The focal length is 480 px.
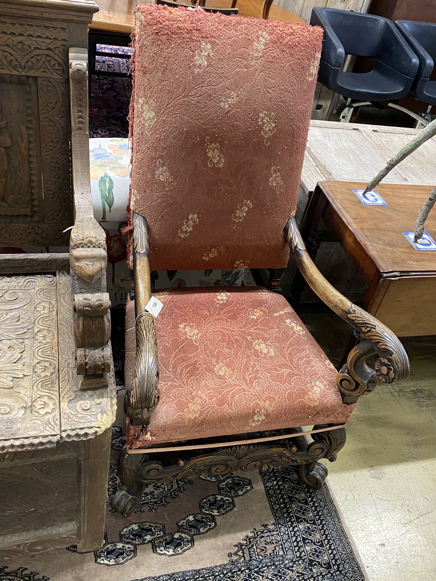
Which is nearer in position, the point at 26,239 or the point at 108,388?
the point at 108,388

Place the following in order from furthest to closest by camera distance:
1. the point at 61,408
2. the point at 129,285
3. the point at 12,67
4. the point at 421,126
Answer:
the point at 421,126 > the point at 129,285 > the point at 12,67 > the point at 61,408

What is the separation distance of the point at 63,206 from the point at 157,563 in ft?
3.38

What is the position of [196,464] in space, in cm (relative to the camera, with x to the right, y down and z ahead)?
(-5, 44, 122)

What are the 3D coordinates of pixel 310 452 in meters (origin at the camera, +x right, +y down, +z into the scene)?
(0.26, 0.45, 1.33)

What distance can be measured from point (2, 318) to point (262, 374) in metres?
0.64

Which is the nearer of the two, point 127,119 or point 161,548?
point 161,548

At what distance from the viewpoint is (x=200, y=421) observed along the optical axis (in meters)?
1.09

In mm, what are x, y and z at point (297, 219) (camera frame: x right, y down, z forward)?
(333, -299, 2002)

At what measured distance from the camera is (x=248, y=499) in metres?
1.45

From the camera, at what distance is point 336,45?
9.60ft

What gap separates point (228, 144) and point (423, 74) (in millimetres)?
2552

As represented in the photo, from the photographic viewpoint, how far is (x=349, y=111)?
133 inches

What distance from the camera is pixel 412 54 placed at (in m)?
3.09

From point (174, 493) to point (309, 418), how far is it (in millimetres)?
515

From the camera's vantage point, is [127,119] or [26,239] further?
[127,119]

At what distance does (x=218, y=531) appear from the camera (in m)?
1.36

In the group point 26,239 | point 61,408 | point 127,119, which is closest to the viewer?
point 61,408

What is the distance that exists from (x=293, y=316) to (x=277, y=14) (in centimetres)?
285

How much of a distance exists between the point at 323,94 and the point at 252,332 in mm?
2747

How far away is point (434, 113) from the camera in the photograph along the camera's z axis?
407cm

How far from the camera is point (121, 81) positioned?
3.47 meters

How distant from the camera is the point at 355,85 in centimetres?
311
